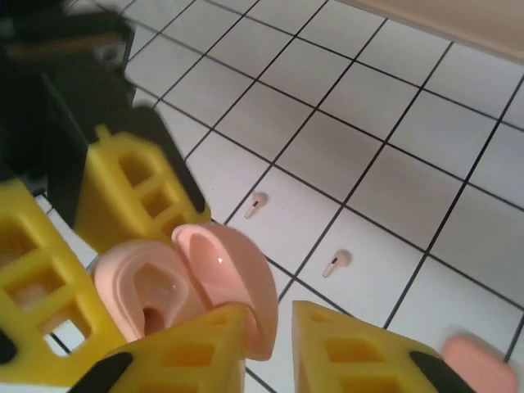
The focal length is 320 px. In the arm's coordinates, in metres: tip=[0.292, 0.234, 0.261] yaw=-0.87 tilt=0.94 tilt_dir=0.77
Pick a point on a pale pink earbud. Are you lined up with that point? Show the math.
Pale pink earbud: pixel (342, 257)
Spot straight below the gripper: (268, 319)
Offset right in the picture ≈ 0.058 m
Offset up in the picture ≈ 0.091 m
Picture right, in the arm's axes = (cos(yaw), sin(yaw)) = (cos(-0.87), sin(-0.87)) = (0.645, -0.764)
Picture up, in the arm's axes = (-sin(yaw), cos(yaw)) = (0.764, 0.645)
Move = offset right × picture right + offset up × picture up = 0.058 × (0.645, -0.764) + 0.091 × (0.764, 0.645) = (0.107, 0.014) m
Goal = tip + move = (0.292, 0.234) + (0.107, 0.014) = (0.399, 0.248) m
Distance to move = √(0.107² + 0.014²) = 0.108 m
Lined up (within 0.02 m)? 0.108 ≥ 0.02, so no
